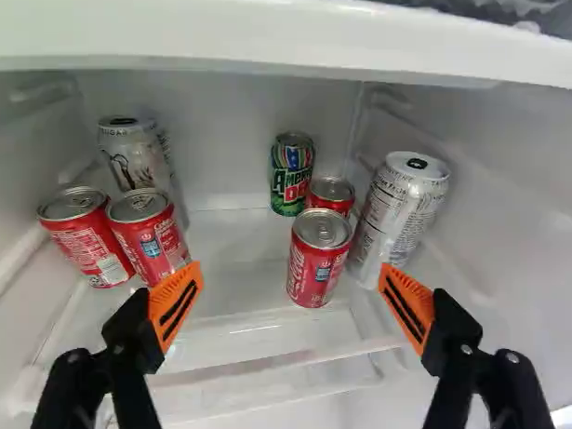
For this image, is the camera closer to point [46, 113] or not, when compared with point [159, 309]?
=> nope
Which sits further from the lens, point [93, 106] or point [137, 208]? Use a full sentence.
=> Of point [137, 208] and point [93, 106], the more distant from the viewpoint is point [93, 106].
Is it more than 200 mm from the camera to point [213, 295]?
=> yep
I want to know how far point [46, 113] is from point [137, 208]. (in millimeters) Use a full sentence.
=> Between point [46, 113] and point [137, 208], the distance is 142 mm.
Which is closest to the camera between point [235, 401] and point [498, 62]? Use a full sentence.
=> Comparing how far point [235, 401] and point [498, 62] are from the camera, the nearer is point [498, 62].
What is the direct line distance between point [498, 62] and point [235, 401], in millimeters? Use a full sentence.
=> Taking depth into account, point [498, 62] and point [235, 401] are 423 mm apart.
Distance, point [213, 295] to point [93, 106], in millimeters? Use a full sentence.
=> The distance from point [213, 295] to point [93, 106] is 283 mm.
